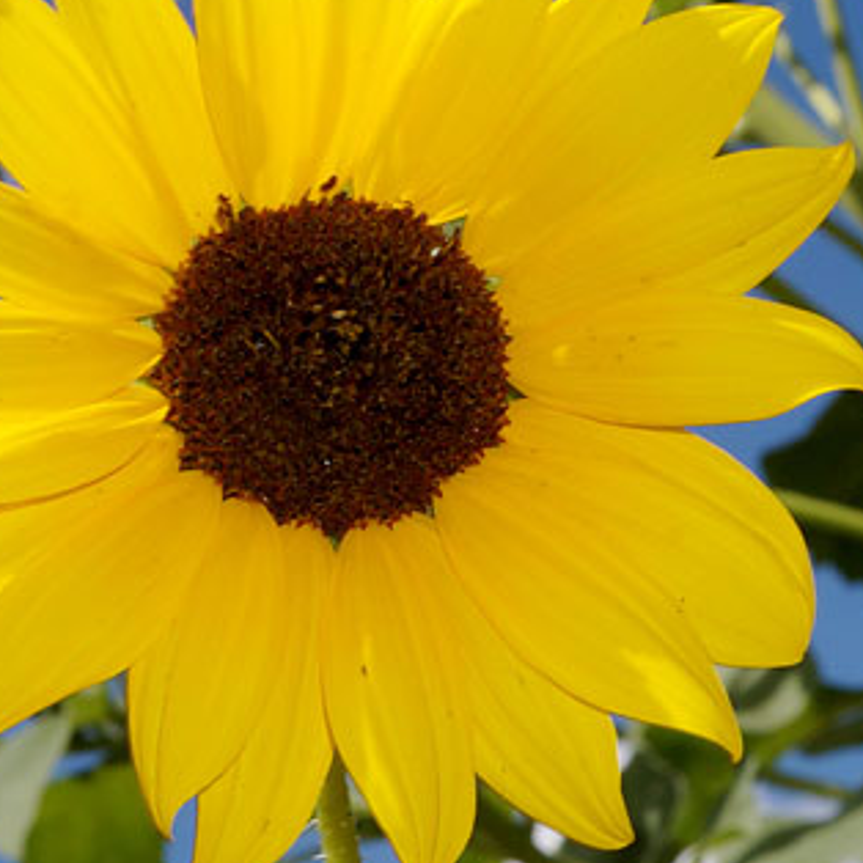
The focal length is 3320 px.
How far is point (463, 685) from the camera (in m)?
0.313
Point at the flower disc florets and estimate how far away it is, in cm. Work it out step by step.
Position in the image: (331, 361)
Edges: (160, 314), (504, 410)
Size in pixels = sqrt((504 - 160)^2 + (410 - 314)^2) = 357 px
Physical size: about 3.5 cm
Distance = focal length * physical size / size in pixels = 3320 * 3.5 / 357 = 32.5 cm
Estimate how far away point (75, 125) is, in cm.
31.0
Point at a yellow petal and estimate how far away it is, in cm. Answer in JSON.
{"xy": [259, 15], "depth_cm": 31.2}
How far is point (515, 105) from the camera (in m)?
0.314
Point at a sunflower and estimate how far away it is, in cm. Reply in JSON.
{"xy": [342, 355], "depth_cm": 32.7}
